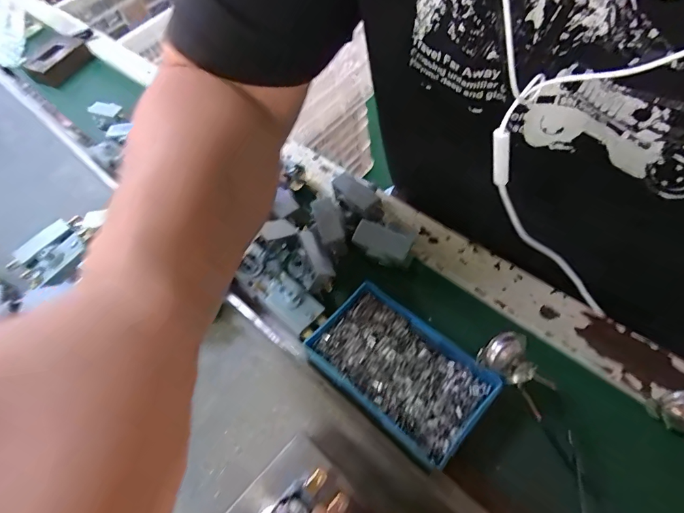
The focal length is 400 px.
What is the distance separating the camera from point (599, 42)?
190 millimetres

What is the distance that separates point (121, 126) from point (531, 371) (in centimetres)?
46.4

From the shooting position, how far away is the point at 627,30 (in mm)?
171

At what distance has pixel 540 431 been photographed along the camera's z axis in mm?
264

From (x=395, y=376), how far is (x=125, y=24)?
1.340 meters

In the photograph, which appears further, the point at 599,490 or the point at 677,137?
the point at 599,490

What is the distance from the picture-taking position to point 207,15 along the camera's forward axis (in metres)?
0.229

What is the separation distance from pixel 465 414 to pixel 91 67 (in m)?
0.679

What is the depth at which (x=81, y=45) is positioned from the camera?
575mm

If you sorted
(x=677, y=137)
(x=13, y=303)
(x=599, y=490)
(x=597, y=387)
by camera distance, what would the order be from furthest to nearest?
(x=13, y=303) > (x=597, y=387) > (x=599, y=490) > (x=677, y=137)

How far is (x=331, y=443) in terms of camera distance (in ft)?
0.781

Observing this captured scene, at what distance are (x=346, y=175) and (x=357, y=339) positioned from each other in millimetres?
147

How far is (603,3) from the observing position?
17.8cm

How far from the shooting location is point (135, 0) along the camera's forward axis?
3.730 feet

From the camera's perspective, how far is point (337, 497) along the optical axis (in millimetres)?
199

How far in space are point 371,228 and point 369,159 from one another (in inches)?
39.64

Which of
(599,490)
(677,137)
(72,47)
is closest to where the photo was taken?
(677,137)

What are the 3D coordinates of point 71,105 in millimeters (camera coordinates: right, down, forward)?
(-394, -220, 574)

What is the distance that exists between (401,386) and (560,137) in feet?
0.598

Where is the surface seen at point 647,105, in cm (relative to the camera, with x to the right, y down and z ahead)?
(13.7, -6.8, 18.6)

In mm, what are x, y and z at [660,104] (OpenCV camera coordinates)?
(140, -67, 182)

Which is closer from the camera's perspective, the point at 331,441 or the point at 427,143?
the point at 331,441

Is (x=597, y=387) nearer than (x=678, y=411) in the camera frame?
No
